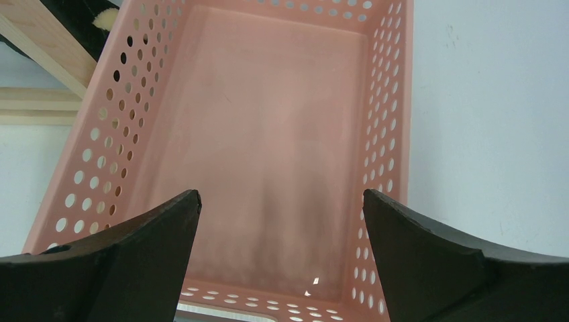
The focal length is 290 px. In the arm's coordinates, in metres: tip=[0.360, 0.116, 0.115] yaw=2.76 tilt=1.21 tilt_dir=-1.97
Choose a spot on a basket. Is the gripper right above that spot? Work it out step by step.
Basket: pixel (87, 168)
Where the gripper would land: (274, 219)
Offset right in the picture ≈ -0.122 m
Offset up in the picture ≈ 0.023 m
Picture right, in the arm's axes = (cos(yaw), sin(yaw)) = (cos(2.76), sin(2.76)) = (-0.928, 0.372)
Picture up, in the arm's axes = (-sin(yaw), cos(yaw)) = (-0.372, -0.928)
Move = offset right × picture right + offset up × picture up = -0.122 × (-0.928, 0.372) + 0.023 × (-0.372, -0.928) = (0.105, -0.067) m
Goal = tip + move = (0.360, 0.116) + (0.105, -0.067) = (0.465, 0.049) m
Distance to move = √(0.105² + (-0.067)²) = 0.125 m
Lined up (within 0.02 m)? 0.125 ≥ 0.02, so no
